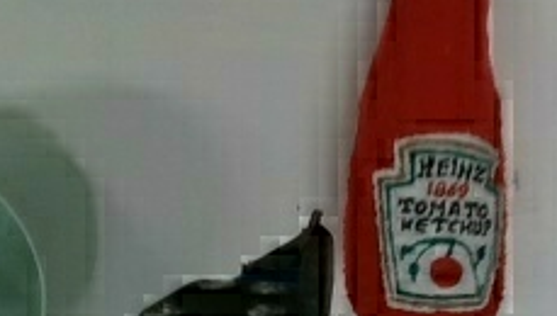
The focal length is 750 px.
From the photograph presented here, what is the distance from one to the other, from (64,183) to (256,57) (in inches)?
4.01

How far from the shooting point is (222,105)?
0.348 meters

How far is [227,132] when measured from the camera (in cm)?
34.8

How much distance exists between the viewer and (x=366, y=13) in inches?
13.40

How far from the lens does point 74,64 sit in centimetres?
35.5

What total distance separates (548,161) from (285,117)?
12.2 centimetres

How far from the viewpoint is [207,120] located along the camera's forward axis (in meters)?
0.349

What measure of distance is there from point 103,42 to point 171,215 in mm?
86

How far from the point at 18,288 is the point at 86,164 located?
6.1 centimetres

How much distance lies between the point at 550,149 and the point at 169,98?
176 mm

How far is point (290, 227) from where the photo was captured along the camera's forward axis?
0.346 metres

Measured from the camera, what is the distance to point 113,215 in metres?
0.353

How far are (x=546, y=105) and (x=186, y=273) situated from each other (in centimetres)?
18.1

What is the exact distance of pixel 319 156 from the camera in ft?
1.129

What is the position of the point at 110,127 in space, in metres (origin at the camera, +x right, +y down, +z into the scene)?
(-0.076, -0.014, 0.352)

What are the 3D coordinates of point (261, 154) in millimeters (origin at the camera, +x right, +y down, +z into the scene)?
(-8, -2, 346)

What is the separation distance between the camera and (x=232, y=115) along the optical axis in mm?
348

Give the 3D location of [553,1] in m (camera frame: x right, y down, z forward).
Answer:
(0.125, -0.072, 0.329)
